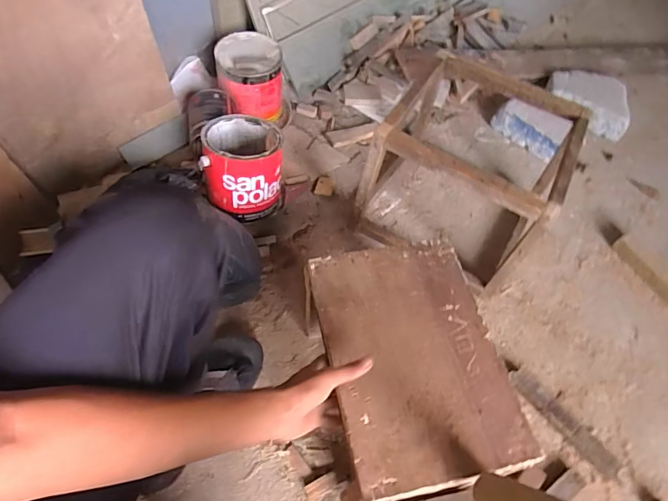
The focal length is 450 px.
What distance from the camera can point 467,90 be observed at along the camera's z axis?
4.086 ft

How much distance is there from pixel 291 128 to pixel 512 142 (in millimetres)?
566

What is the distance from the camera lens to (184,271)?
1.391 feet

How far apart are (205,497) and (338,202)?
0.612 m

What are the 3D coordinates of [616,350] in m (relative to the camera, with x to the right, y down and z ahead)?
(0.539, 0.190, 0.860)

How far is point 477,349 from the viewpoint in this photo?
0.600 meters

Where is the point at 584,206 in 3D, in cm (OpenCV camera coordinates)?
(59.0, -10.4, 106.2)

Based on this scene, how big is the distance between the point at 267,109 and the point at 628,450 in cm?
99.6

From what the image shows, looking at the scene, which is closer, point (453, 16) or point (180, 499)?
point (180, 499)

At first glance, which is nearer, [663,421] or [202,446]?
[202,446]

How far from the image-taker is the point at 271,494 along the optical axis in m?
0.706

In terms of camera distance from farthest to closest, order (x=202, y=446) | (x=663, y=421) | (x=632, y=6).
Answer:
1. (x=632, y=6)
2. (x=663, y=421)
3. (x=202, y=446)

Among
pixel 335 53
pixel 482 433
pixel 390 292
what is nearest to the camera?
pixel 482 433

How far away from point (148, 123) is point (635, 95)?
52.79 inches

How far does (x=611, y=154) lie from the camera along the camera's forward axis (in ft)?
3.804

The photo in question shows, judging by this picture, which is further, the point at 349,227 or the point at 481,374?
the point at 349,227

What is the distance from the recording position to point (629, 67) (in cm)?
138.7

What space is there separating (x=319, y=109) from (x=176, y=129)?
14.15 inches

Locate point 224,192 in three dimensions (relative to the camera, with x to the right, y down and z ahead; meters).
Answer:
(-0.205, -0.108, 0.840)

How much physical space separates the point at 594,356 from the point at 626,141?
0.663 metres

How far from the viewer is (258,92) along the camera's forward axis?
1.034 metres

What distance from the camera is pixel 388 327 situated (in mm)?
613

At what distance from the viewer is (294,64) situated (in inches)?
44.61
